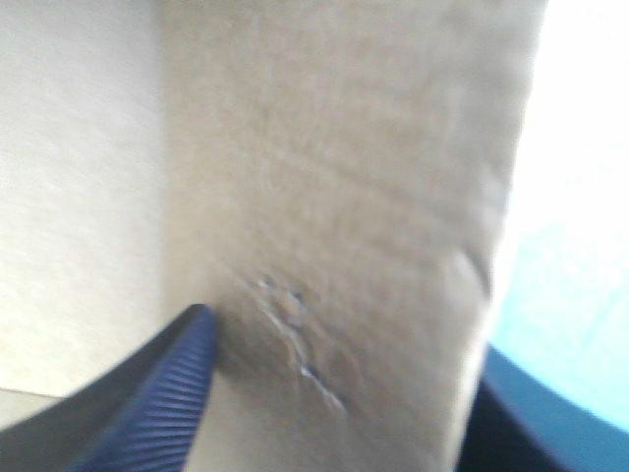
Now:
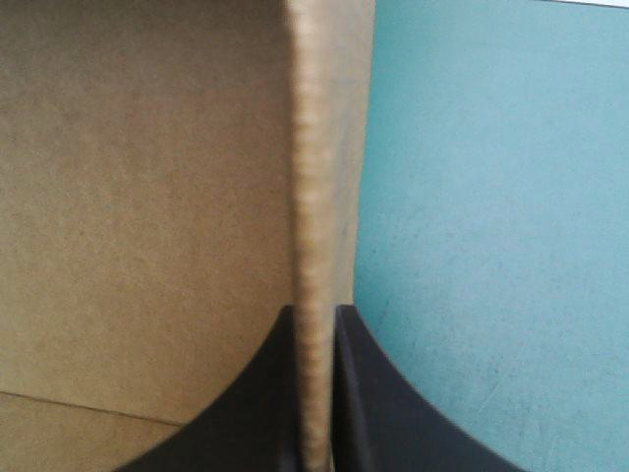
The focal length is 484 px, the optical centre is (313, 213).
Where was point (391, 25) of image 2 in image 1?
out of view
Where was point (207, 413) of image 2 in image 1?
on the gripper
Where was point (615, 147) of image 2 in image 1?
out of view
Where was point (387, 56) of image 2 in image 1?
out of view
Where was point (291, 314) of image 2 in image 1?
on the gripper
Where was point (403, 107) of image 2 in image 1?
out of view
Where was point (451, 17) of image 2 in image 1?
out of view
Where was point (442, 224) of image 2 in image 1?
out of view
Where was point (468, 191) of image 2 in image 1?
out of view
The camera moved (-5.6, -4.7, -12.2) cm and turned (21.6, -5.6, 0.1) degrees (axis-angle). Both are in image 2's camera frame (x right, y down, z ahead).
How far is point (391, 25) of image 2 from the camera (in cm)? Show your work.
In image 1: out of view, so can't triangulate
Depth ≈ 44.5 cm
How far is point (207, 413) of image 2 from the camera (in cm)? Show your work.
In image 1: it moves with the camera, so can't triangulate
Depth ≈ 7.3 cm
